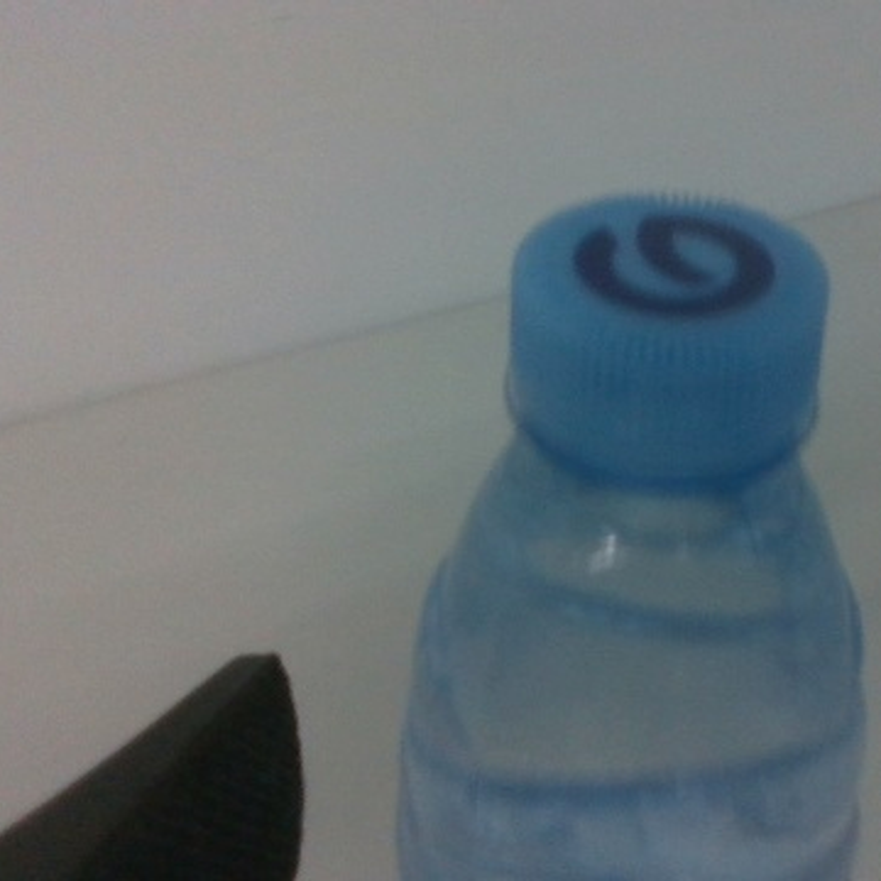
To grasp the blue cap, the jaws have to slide right.
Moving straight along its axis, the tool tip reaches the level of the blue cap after 0.319 m.
